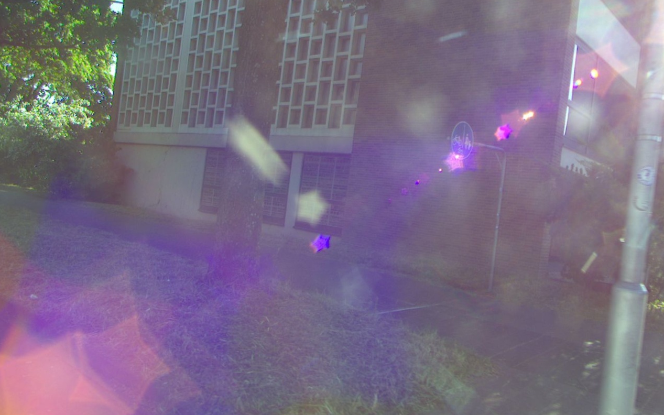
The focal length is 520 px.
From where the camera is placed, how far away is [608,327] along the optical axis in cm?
752

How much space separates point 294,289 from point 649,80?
18.1 feet

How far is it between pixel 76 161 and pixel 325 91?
41.2 ft

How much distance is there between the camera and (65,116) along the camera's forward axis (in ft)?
90.7

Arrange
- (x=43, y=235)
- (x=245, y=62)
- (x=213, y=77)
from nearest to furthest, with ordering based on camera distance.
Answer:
(x=245, y=62)
(x=43, y=235)
(x=213, y=77)

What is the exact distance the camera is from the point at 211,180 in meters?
19.4

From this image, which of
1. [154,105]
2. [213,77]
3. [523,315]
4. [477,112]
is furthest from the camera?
[154,105]

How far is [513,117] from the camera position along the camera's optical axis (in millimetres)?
11477

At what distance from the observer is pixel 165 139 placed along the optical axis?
2130 cm

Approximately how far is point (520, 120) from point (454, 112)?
172 cm

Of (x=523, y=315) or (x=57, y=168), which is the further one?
(x=57, y=168)

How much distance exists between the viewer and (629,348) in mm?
6325

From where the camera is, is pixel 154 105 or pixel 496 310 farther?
pixel 154 105

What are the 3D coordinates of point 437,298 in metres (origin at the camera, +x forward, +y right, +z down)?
(8.36, 1.74, 1.45)

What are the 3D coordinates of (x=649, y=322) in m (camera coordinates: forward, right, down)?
(2.39, 1.53, 0.54)

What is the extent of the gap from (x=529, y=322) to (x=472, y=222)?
4.87m

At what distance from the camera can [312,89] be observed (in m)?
16.4

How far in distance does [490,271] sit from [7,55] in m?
23.8

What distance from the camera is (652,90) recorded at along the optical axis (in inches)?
96.8

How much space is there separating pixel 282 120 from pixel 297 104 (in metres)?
0.80

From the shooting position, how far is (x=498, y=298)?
9.00 meters

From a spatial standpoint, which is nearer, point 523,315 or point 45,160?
point 523,315

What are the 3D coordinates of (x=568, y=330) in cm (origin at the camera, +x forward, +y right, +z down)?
(707, 334, 167)
